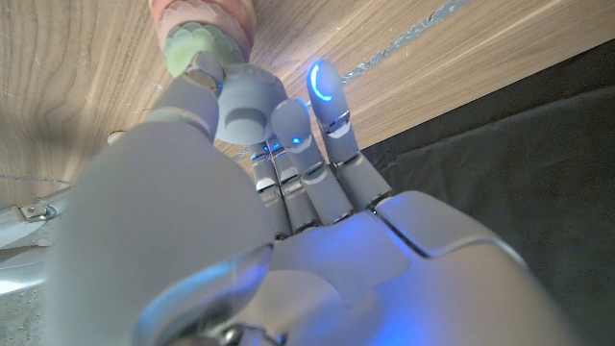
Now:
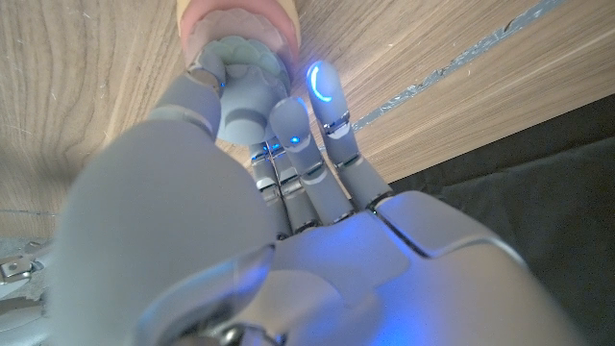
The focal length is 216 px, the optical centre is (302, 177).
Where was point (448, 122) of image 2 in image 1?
[397, 97]
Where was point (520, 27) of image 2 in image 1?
[441, 18]
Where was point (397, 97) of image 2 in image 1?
[350, 73]
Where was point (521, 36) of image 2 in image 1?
[443, 25]
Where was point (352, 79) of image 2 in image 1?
[309, 56]
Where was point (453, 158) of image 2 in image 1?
[407, 129]
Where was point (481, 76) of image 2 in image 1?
[418, 57]
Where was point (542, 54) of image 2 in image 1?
[463, 41]
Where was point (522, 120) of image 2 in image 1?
[458, 97]
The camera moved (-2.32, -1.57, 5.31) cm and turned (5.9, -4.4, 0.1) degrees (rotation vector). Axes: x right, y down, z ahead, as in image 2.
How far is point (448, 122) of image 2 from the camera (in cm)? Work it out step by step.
In image 1: (397, 97)
Lens distortion: small
Corrected for the turn = (397, 97) rotated by (-5.9, 4.4, -0.1) degrees = (414, 119)
Disparity in x = 414 - 448 = -34 px
Pixels from centre = 414 - 302 = 112 px
Depth = (focal length * move right - pixels from centre * move ahead) / disparity = (216 * (-2.32) - 112 * 5.31) / (-34) = (-501.12 - 594.72) / (-34) = -1095.84 / (-34) = 32.2 cm
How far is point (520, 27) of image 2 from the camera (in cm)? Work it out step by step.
In image 1: (441, 18)
Lens distortion: small, but non-square pixels can throw off triangulation
Estimated depth ≈ 20.4 cm
